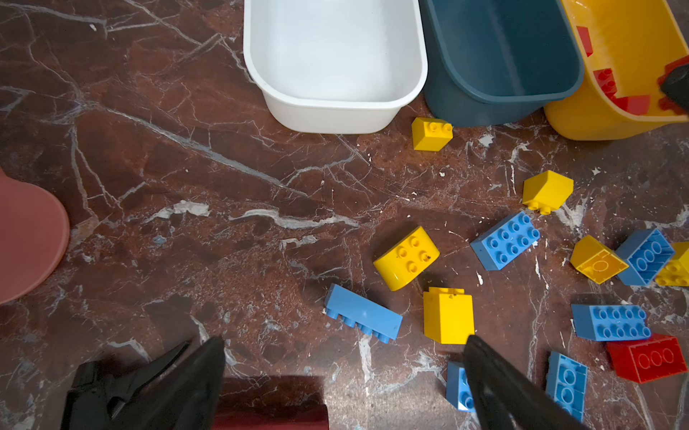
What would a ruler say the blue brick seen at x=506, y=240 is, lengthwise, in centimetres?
6.8cm
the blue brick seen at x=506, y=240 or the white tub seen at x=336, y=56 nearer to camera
the blue brick
